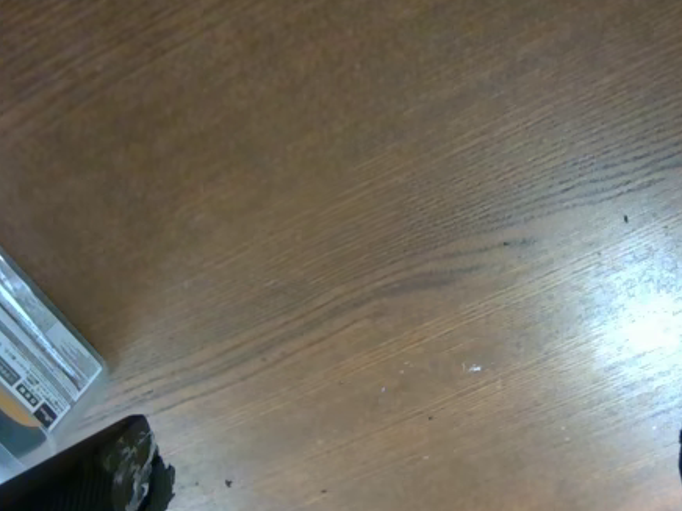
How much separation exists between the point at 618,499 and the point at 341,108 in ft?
1.069

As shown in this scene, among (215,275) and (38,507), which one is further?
(215,275)

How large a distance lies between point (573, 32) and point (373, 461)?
27.9 cm

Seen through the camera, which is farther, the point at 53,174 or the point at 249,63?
the point at 53,174

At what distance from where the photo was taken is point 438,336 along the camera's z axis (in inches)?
11.72

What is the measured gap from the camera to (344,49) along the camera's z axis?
0.247 meters

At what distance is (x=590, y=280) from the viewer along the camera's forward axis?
0.281 meters

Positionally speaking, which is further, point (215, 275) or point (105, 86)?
point (215, 275)

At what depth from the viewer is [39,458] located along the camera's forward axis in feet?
0.800

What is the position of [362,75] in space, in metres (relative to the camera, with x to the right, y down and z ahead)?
(0.011, -0.088, 0.250)

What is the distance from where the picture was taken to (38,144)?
27.0 cm

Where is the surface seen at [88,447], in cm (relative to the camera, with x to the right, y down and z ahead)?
(-3.8, 2.9, 8.2)

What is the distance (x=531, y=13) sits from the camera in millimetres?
236

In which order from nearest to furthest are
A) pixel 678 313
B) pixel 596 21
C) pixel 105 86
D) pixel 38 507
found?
pixel 38 507 → pixel 596 21 → pixel 105 86 → pixel 678 313

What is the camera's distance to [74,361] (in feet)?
0.933

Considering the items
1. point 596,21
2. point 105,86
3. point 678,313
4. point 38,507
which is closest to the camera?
point 38,507

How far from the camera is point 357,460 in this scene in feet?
1.088

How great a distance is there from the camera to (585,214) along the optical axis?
0.268 metres

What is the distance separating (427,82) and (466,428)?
0.214 m

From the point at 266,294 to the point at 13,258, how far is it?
0.135 m

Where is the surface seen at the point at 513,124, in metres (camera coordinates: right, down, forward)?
(0.090, -0.068, 0.254)

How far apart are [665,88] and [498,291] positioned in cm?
13.8

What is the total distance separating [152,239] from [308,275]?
8.5 cm
